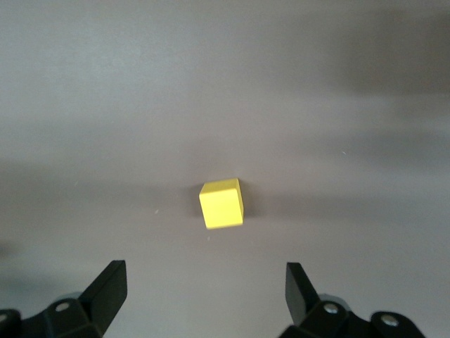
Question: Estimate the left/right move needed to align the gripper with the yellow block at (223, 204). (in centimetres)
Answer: 0.8 centimetres to the right or so.

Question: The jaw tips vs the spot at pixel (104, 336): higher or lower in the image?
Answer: The jaw tips are higher in the image.

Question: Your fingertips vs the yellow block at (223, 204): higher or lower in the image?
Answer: In the image, the fingertips appear lower than the yellow block at (223, 204).

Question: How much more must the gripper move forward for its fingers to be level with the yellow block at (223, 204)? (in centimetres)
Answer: Roughly 19.2 centimetres.

